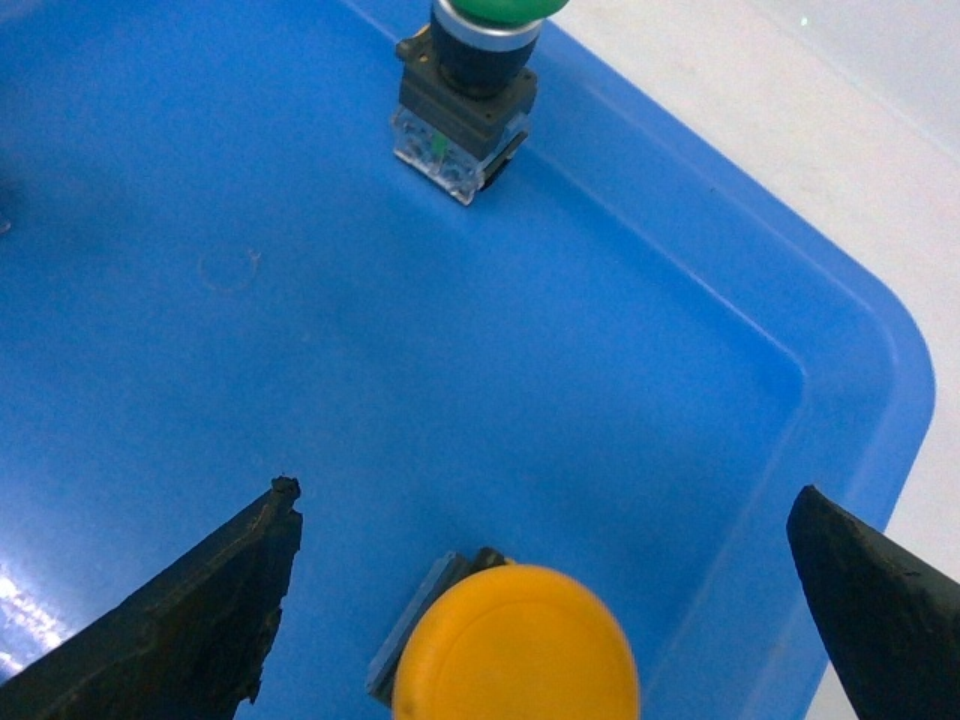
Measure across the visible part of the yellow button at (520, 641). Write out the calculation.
Real size ≈ 3.5 cm
Endpoints: (408, 641), (626, 641)
Size in pixels = 626 - 408 = 218 px
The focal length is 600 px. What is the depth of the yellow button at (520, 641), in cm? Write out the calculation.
Depth = focal length · real size / size in pixels = 600 · 3.5 / 218 = 9.6 cm
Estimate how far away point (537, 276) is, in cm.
20.2
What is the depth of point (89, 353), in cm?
16.2
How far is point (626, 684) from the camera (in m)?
0.094
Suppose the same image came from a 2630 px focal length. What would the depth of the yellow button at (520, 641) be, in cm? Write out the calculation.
Depth = focal length · real size / size in pixels = 2630 · 3.5 / 218 = 42.2 cm
